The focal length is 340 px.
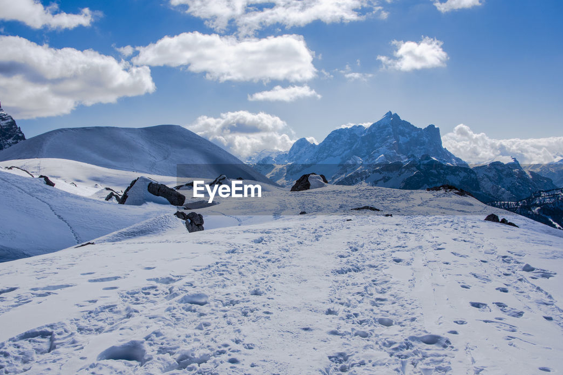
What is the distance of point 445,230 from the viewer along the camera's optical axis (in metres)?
12.5

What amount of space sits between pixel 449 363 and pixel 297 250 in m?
5.74

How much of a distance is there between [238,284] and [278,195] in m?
18.0

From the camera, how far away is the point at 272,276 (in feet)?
23.8

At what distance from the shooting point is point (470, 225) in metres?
13.4

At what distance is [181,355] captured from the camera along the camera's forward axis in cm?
418

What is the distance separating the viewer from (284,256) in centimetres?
893

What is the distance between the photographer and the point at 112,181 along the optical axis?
164 feet

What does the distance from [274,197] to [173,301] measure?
1830cm

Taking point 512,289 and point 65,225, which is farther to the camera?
point 65,225

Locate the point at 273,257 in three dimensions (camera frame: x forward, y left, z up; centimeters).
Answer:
(872, 20, -184)

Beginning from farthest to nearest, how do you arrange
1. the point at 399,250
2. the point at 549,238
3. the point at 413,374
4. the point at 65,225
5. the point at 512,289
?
1. the point at 65,225
2. the point at 549,238
3. the point at 399,250
4. the point at 512,289
5. the point at 413,374

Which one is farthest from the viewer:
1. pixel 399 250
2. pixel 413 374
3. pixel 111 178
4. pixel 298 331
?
pixel 111 178

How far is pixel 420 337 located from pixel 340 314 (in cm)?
125

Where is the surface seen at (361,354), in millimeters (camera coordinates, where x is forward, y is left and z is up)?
(4284, -1019, -2141)

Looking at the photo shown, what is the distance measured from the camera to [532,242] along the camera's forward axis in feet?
34.6

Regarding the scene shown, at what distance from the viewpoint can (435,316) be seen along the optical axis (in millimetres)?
5230

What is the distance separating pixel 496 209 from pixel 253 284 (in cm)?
1963

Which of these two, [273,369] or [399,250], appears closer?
[273,369]

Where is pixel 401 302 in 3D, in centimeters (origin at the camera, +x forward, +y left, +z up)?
(580, -208, -200)

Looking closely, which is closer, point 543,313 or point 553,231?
point 543,313

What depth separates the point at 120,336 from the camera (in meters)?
4.53

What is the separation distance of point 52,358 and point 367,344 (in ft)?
12.9
